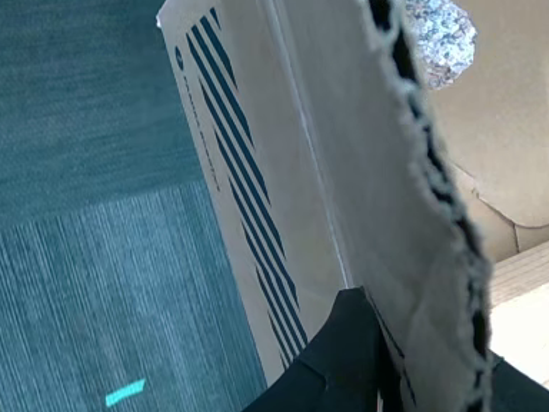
(1) Please compute the straight-line distance between the spot at column 2, row 62 and the spot at column 198, row 190. Answer in inches.
Solution: 4.1 inches
(2) How far is the spot at column 42, row 36 located from the spot at column 99, row 381? Answer in inches.
Solution: 6.5 inches
(3) How far from the spot at column 17, row 165 is the spot at column 183, row 159? Answer in inches.
Solution: 2.9 inches
(4) Camera-to-spot at column 2, row 62 range? Answer in inches.
Solution: 10.5 inches
(5) how far away is the spot at column 17, row 165 from the camera in this shot
Answer in inches.
Solution: 10.5 inches
(6) How far away from the viewer does the spot at column 198, row 190 sit? Answer in inches.
Solution: 11.4 inches
(7) Checking: how far is the spot at column 42, row 36 from my camera right now? Answer in inches.
Solution: 10.7 inches
